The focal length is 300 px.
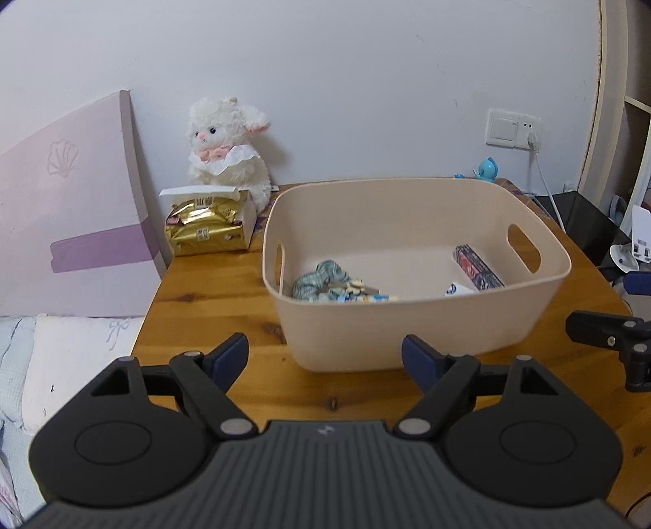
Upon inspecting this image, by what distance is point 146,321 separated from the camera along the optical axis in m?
0.356

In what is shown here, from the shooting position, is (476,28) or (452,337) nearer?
(452,337)

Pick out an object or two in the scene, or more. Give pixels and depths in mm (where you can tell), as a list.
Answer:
- dark patterned packet (478, 267): 371 mm
- white plush lamb (228, 147): 479 mm
- beige plastic bin (407, 326): 220 mm
- white packet (458, 289)
- gold packet (208, 228): 438 mm
- pink headboard (73, 212): 524 mm

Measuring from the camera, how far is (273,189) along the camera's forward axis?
2.041 ft

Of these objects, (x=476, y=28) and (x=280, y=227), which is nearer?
(x=280, y=227)

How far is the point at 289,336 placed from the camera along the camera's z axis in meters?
0.253

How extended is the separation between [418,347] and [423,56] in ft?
1.962

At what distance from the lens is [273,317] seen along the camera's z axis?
1.171 feet

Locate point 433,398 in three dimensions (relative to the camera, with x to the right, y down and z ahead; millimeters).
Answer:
(28, 35, 71)

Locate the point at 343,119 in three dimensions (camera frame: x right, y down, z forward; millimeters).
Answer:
(33, -298, 564)

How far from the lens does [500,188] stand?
341mm

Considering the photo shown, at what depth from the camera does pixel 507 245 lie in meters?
0.345

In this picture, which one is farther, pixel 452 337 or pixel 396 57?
pixel 396 57

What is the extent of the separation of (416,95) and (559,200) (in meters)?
0.487

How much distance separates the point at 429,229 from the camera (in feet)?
1.302

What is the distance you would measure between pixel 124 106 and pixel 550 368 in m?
0.829

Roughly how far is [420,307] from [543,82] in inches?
28.22

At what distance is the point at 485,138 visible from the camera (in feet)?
1.948
